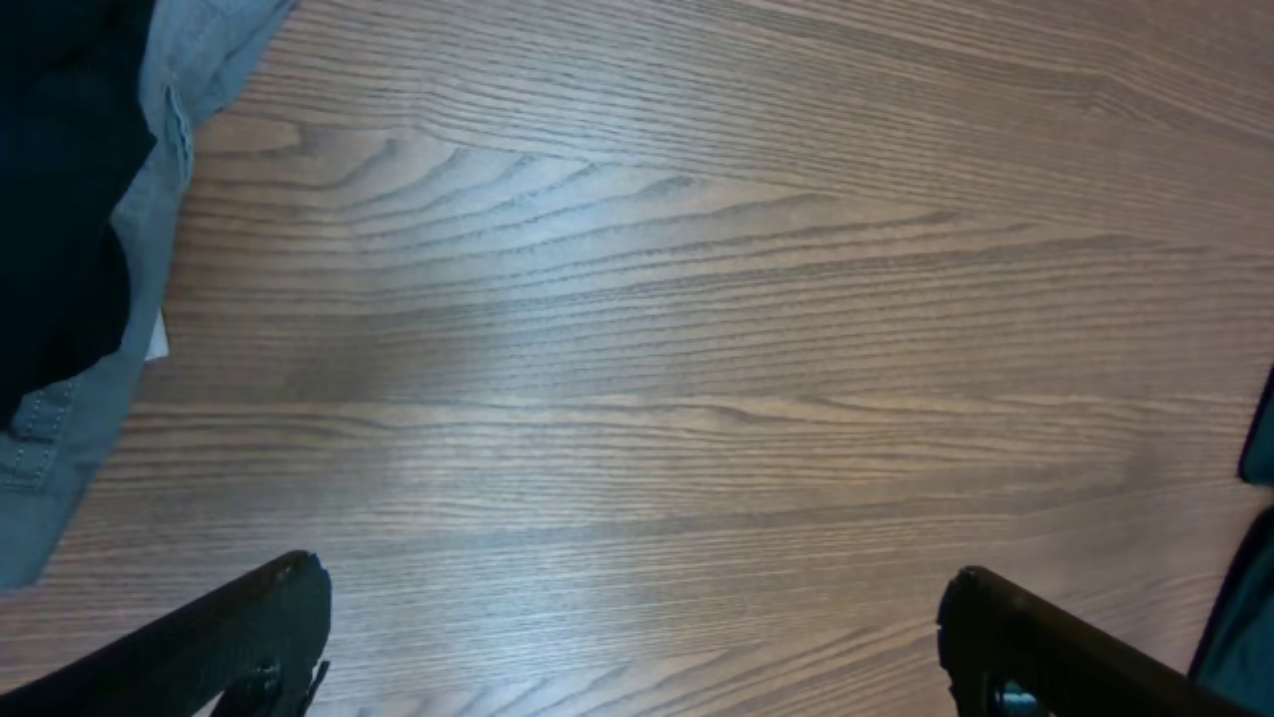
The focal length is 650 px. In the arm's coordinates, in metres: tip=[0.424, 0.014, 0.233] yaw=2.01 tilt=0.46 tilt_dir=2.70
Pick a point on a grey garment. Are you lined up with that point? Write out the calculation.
Grey garment: at (210, 32)
Going straight down, the gripper lands at: (462, 351)
Offset right in the image ≈ -0.083 m
Offset up in the image ≈ 0.121 m
Image right, in the arm's axes = (cos(yaw), sin(yaw)) = (cos(2.01), sin(2.01)) = (-0.425, 0.905)
Image up, in the arm's axes = (-sin(yaw), cos(yaw)) = (-0.905, -0.425)
Move = offset right · image right + offset up · image up = -0.083 · (-0.425, 0.905) + 0.121 · (-0.905, -0.425) = (-0.074, -0.127) m
Target = tip + move = (0.424, 0.014) + (-0.074, -0.127) = (0.350, -0.113) m
Distance to move = √((-0.074)² + (-0.127)²) = 0.147 m
Lined up (within 0.02 m)? 0.147 ≥ 0.02, so no
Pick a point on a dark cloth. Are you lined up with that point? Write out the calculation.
Dark cloth: at (76, 140)
Going straight down, the gripper lands at: (462, 351)
Offset right in the image ≈ -0.110 m
Offset up in the image ≈ 0.079 m
Image right, in the arm's axes = (cos(yaw), sin(yaw)) = (cos(2.01), sin(2.01)) = (-0.425, 0.905)
Image up, in the arm's axes = (-sin(yaw), cos(yaw)) = (-0.905, -0.425)
Move = offset right · image right + offset up · image up = -0.110 · (-0.425, 0.905) + 0.079 · (-0.905, -0.425) = (-0.025, -0.133) m
Target = tip + move = (0.424, 0.014) + (-0.025, -0.133) = (0.399, -0.119) m
Distance to move = √((-0.025)² + (-0.133)²) = 0.135 m
Lined up (within 0.02 m)? 0.135 ≥ 0.02, so no
